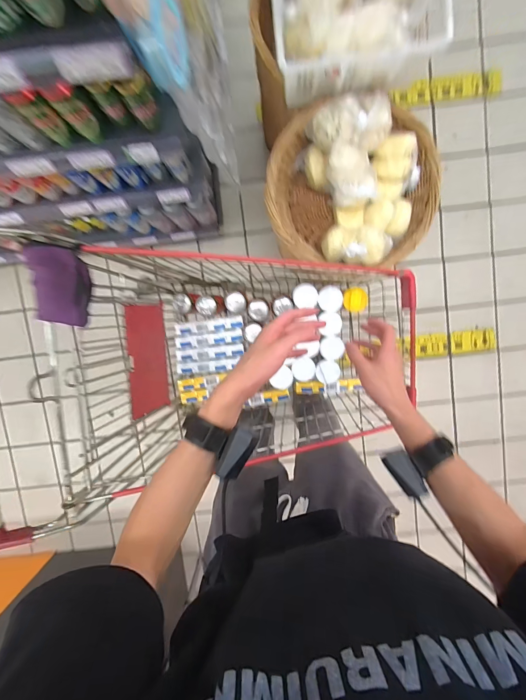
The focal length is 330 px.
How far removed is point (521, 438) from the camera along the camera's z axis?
1494mm

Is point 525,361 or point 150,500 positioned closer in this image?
point 150,500

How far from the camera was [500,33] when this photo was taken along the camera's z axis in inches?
52.46

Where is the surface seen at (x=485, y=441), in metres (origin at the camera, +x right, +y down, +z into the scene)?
(0.999, 0.412, 1.497)

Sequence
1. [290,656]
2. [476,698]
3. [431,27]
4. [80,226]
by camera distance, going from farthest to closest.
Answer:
1. [80,226]
2. [431,27]
3. [290,656]
4. [476,698]

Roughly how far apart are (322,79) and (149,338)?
71.8cm

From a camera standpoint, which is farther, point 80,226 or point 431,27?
point 80,226

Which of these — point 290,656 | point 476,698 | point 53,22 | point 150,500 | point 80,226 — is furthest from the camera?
point 80,226

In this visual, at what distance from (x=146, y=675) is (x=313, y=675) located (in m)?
0.136

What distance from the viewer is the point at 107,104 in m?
0.647

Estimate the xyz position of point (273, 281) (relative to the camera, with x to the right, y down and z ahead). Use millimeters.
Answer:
(31, -206, 994)

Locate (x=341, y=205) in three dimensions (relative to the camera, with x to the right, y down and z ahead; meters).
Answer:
(0.204, -0.375, 0.862)

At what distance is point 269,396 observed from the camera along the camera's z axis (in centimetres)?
95.0

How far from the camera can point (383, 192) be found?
2.875 feet

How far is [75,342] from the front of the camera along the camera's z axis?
591 mm

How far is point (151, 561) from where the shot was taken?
0.386 m

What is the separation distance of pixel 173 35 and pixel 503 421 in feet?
5.713

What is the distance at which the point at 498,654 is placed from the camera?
232 mm

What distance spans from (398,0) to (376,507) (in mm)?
1101

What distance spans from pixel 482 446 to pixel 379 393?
1335 millimetres

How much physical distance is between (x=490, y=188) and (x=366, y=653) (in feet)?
5.706

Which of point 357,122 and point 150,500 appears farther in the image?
point 357,122

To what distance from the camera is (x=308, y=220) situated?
0.953 meters
